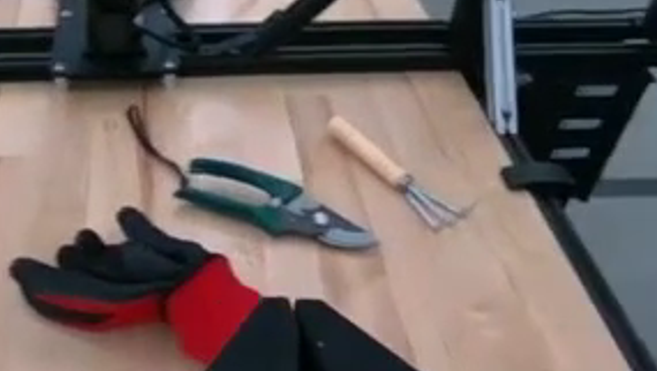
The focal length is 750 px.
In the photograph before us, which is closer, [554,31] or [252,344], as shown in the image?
[252,344]

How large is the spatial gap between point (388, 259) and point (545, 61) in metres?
0.355

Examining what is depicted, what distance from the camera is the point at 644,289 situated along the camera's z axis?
1.831 metres

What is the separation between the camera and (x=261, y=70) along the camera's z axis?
0.776m

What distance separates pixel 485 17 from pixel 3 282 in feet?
1.704

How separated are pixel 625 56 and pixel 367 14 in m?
0.281

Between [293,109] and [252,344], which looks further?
[293,109]

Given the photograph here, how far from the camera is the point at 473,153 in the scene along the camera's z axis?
2.360ft

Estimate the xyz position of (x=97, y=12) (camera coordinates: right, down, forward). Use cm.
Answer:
(-22.3, -16.7, 70.1)

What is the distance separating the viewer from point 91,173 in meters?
0.628

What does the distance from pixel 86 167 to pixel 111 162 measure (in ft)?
0.074

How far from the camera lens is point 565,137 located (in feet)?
2.964

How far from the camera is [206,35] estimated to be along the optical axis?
0.787m

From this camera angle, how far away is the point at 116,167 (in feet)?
2.101

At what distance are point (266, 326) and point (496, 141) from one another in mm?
666

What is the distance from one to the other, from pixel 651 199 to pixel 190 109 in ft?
5.560

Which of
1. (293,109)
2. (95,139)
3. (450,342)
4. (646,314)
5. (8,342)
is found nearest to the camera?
(8,342)

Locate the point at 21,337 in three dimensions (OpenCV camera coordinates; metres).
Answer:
(-0.213, 0.106, 0.492)

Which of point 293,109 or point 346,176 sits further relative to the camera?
point 293,109

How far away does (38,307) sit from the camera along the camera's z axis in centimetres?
50.2

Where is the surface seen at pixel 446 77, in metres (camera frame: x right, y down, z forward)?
(0.120, -0.113, 0.814)

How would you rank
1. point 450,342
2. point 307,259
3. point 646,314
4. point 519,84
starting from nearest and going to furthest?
1. point 450,342
2. point 307,259
3. point 519,84
4. point 646,314

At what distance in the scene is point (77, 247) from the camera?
51.3 cm
